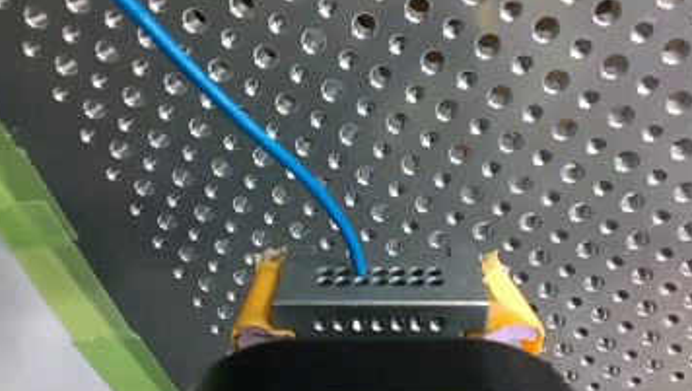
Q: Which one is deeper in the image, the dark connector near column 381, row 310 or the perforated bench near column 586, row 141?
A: The perforated bench
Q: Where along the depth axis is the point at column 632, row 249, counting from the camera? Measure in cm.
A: 24.7 cm
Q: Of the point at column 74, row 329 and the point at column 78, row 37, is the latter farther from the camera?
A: Nope
